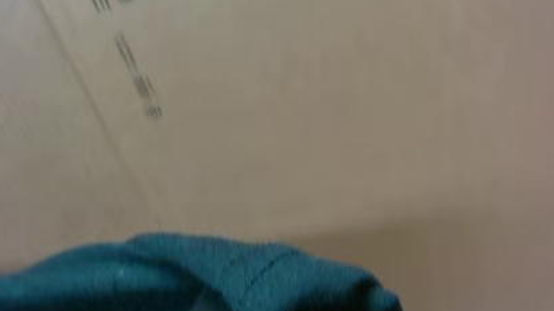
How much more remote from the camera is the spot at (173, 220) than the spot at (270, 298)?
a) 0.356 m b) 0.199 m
a
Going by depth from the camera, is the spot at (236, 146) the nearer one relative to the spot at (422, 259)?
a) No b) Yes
b
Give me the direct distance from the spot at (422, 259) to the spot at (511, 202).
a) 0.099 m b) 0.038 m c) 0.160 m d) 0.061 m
a
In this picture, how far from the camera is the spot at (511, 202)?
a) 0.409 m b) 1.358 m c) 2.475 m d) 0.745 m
a
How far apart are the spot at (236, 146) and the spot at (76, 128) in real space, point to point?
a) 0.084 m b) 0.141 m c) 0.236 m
b
